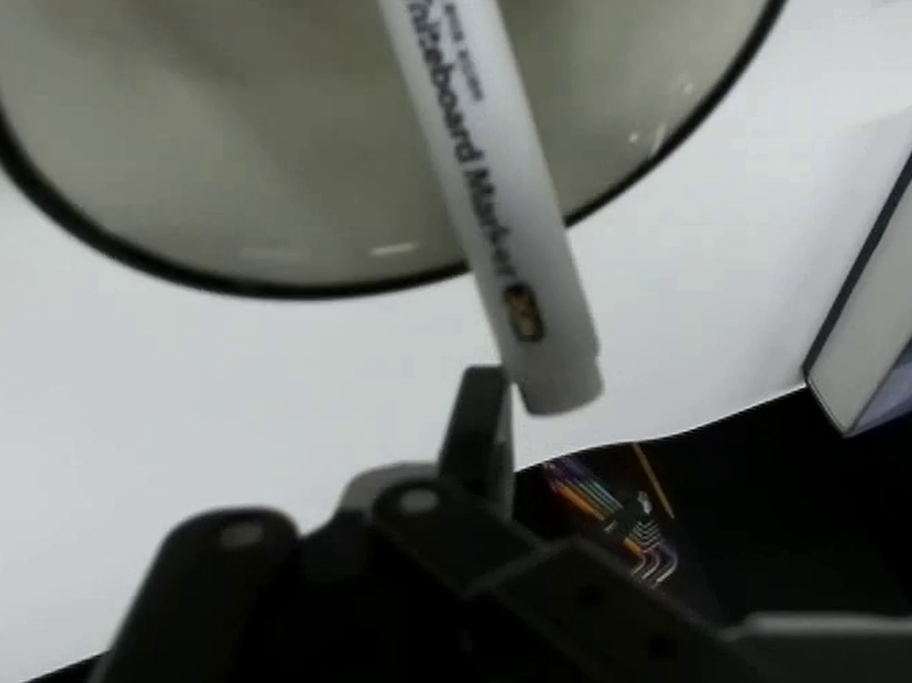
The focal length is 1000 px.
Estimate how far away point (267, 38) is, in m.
0.16
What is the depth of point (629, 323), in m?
0.39
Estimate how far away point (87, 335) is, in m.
0.26
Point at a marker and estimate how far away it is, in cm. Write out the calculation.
Pixel: (464, 104)
Opposite edges: (417, 109), (519, 76)
Size in the image = √((519 - 417)² + (109 - 76)²) = 107 px
True size ≈ 1.4 cm
Distance = focal length × true size / size in the image = 1000 × 1.4 / 107 = 13.1 cm
